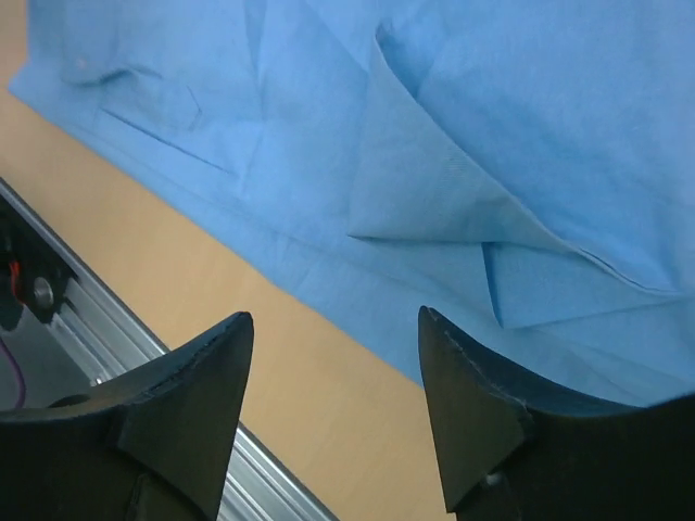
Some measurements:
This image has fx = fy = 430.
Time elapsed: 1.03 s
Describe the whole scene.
A piece of blue fabric, creased and partly folded over, lies on a light tan surface. Two dark gripper fingers reach in from the bottom of the view. A silvery metal profile runs diagonally along the lower left, with some dark parts and wires beyond it.

Distance between the point seen at [65, 315] and pixel [330, 228] please
Reply in plain English.
The distance is about 0.316 m.

How far is pixel [659, 371] from me, looking through this camera? Reply in plain English.
That's 0.175 m.

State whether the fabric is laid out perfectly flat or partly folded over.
Partly folded over

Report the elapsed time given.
1.03 s

is the camera less than 0.091 m away from pixel [421, 190]
Answer yes or no.
no

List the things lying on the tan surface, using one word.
Cloth

Looking at this photo, is the point seen at [65, 315] or pixel [357, 130] farther from where the picture was taken? Reply in plain English.
The point seen at [65, 315] is deeper.

